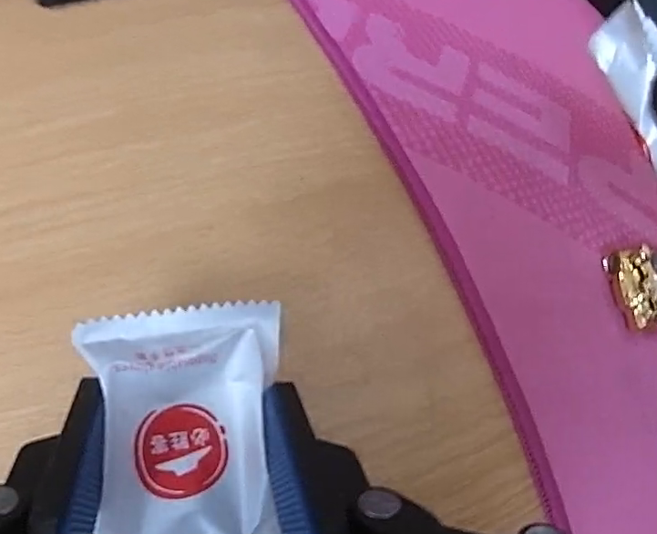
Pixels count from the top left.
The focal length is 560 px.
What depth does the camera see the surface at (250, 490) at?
0.120 meters
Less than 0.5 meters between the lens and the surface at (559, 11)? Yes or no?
yes
